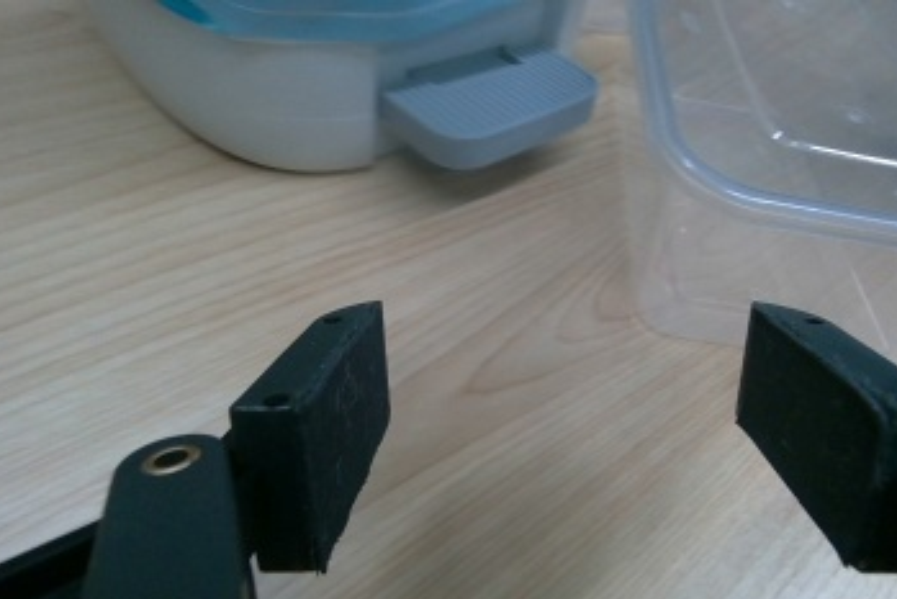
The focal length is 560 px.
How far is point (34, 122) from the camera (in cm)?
17.5
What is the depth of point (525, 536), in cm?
12.0
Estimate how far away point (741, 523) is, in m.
0.13
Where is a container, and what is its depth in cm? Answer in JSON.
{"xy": [312, 83], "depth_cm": 15.4}
